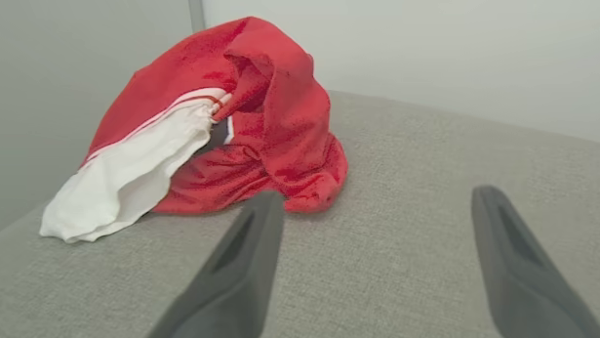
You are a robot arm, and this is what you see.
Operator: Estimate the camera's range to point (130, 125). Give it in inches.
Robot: around 16.1 in
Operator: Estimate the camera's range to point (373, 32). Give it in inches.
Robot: around 28.6 in
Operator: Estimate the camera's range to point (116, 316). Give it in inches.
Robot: around 10.8 in
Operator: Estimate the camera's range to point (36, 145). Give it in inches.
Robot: around 26.1 in
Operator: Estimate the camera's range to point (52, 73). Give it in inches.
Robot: around 25.9 in
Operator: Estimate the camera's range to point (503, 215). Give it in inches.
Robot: around 3.4 in
